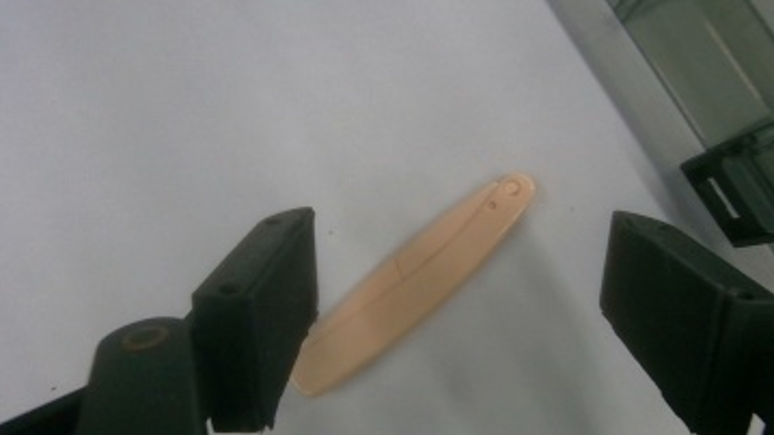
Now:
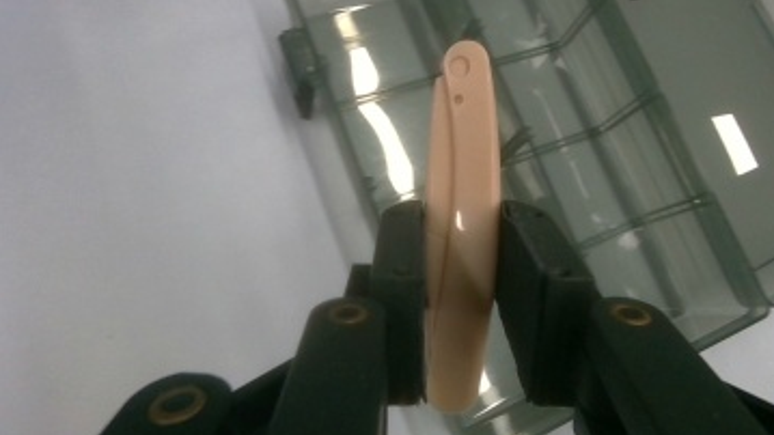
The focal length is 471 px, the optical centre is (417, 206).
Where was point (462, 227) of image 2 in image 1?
moved
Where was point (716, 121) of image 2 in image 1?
out of view
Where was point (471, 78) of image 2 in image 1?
moved
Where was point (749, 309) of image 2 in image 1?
out of view
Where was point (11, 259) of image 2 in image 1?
[193, 156]
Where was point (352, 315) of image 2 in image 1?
on the gripper
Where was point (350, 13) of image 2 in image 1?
out of view
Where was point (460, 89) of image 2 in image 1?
moved
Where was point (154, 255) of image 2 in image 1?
[357, 124]
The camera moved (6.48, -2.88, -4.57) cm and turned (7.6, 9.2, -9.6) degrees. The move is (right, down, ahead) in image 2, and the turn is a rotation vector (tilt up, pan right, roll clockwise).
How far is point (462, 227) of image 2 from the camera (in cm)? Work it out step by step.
Same point in image 1: it moved, so can't triangulate
Estimated depth ≈ 8.6 cm
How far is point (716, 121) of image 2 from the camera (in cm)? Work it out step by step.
Same point in image 1: out of view, so can't triangulate
Estimated depth ≈ 24.2 cm
